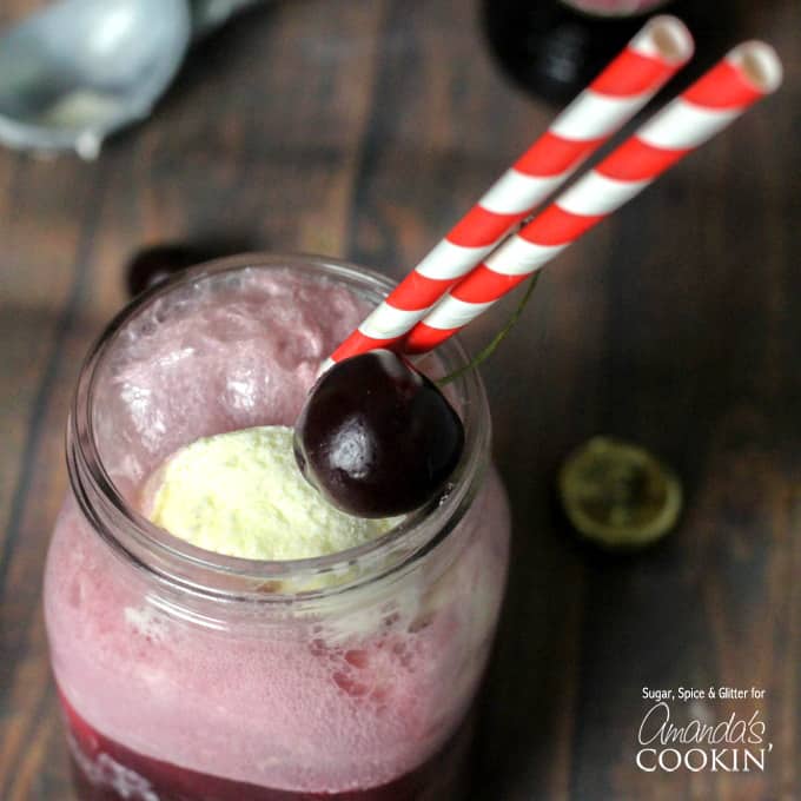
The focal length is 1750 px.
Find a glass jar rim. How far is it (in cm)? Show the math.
Location: (255, 571)
Endpoints: (67, 465), (481, 472)
Apparent size = sqrt((481 - 67)**2 + (472 - 465)**2) = 414 px
Real size ~ 7.2 cm
Distance from the camera = focal length * real size / apparent size = 1750 * 7.2 / 414 = 30.4 cm
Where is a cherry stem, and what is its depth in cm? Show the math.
Location: (495, 339)
Endpoints: (444, 385), (540, 271)
Apparent size = sqrt((540 - 444)**2 + (385 - 271)**2) = 149 px
Real size ~ 2.6 cm
Distance from the camera = focal length * real size / apparent size = 1750 * 2.6 / 149 = 30.5 cm
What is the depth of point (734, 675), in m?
0.405
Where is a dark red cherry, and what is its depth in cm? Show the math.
Location: (377, 436)
Endpoints: (309, 395), (447, 478)
Apparent size = sqrt((447 - 309)**2 + (478 - 395)**2) = 161 px
Real size ~ 2.7 cm
Distance from the camera = focal length * real size / apparent size = 1750 * 2.7 / 161 = 29.3 cm
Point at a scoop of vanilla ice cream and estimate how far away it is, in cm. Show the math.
Location: (250, 501)
Endpoints: (153, 475), (384, 531)
Apparent size = sqrt((384 - 153)**2 + (531 - 475)**2) = 238 px
Real size ~ 4.2 cm
Distance from the camera = focal length * real size / apparent size = 1750 * 4.2 / 238 = 30.9 cm
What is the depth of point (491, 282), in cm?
28.8
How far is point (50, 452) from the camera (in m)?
0.426
